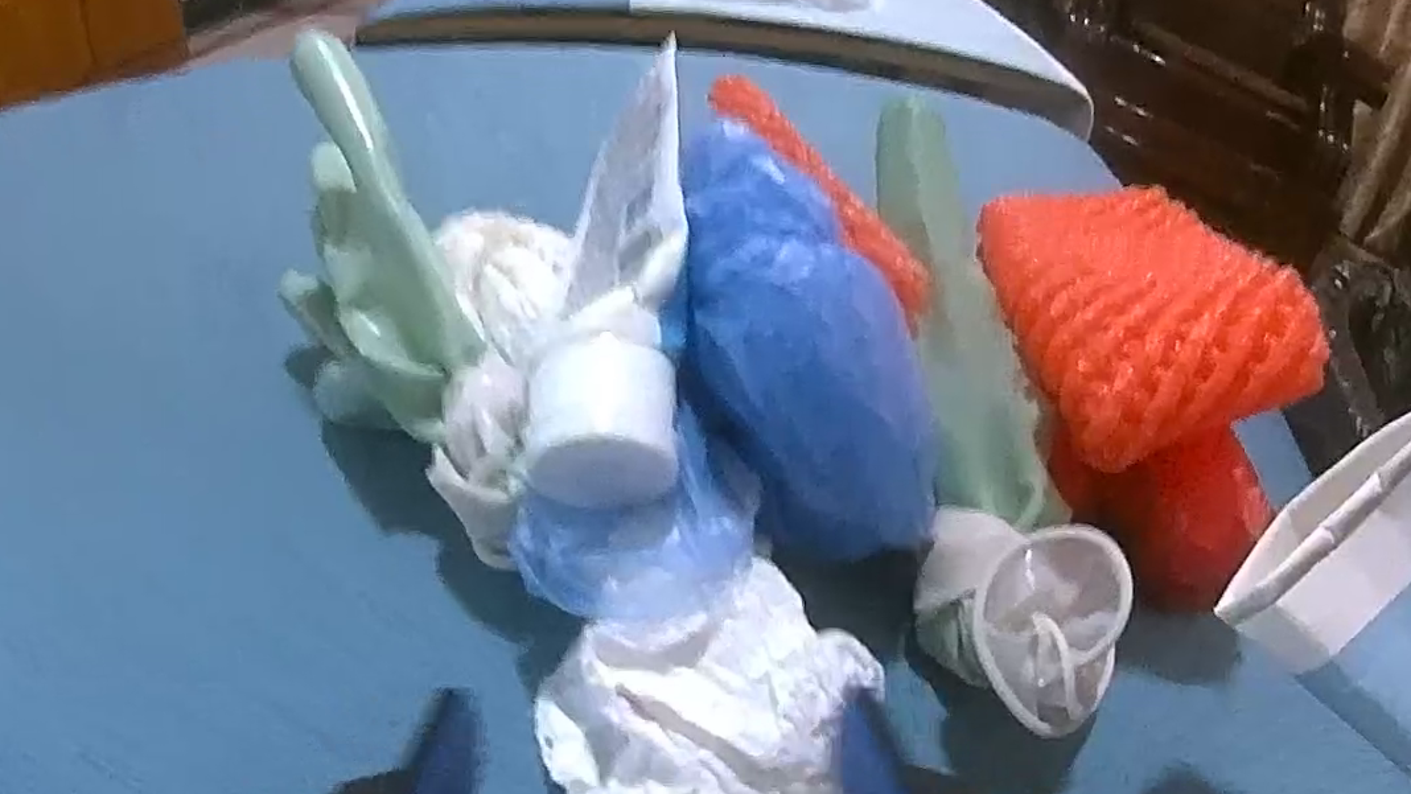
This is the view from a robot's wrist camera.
1. Can you estimate how wide the blue bag at (802, 357) actually is?
Approximately 4.2 cm.
2. Tell me how long the blue bag at (802, 357) is, end to end.
Approximately 9.0 cm.
3. Next, the distance between the blue bag at (802, 357) and the white tissue at (686, 739).
Approximately 6.8 cm.
4. Checking: how far is the blue bag at (802, 357) from my camera right now?
Approximately 14.0 cm.
